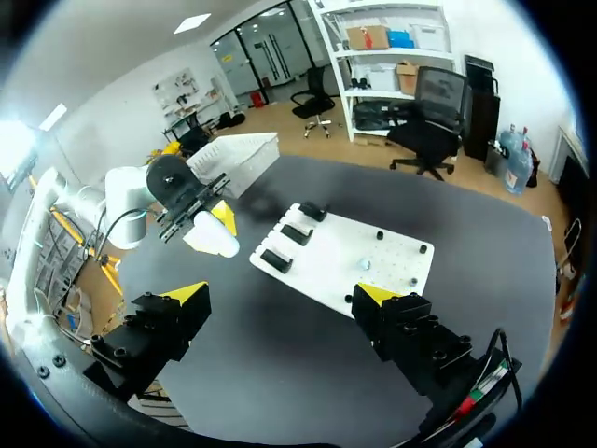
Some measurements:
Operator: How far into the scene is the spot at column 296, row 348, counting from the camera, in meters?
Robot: 0.238 meters
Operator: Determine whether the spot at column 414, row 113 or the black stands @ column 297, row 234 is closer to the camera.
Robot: the black stands @ column 297, row 234
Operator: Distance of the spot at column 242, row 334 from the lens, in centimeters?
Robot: 27.5 centimeters
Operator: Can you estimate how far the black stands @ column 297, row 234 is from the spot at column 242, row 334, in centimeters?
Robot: 19.8 centimeters
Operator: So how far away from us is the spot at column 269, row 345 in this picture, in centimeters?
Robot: 25.1 centimeters
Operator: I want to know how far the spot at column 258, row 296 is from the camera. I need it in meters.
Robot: 0.317 meters
